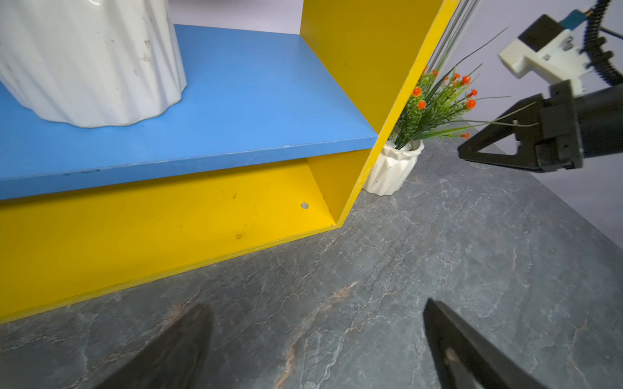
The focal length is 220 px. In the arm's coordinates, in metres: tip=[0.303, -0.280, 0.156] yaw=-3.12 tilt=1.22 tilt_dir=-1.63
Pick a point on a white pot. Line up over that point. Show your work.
White pot: pixel (91, 68)
Where the gripper would land: (280, 362)
Offset right in the image ≈ -0.123 m
Offset up in the image ≈ 0.091 m
Image right, in the arm's axes = (cos(yaw), sin(yaw)) = (cos(-3.12), sin(-3.12)) = (-1.000, -0.022)
Image up, in the arm's axes = (-sin(yaw), cos(yaw)) = (0.022, -1.000)
Move = offset right · image right + offset up · image up = -0.123 · (-1.000, -0.022) + 0.091 · (0.022, -1.000) = (0.125, -0.088) m
Goal = tip + move = (0.303, -0.280) + (0.125, -0.088) = (0.428, -0.368) m
Length of the move = √(0.125² + (-0.088)²) = 0.153 m
Lined up before moving (within 0.02 m)? 0.153 ≥ 0.02, so no
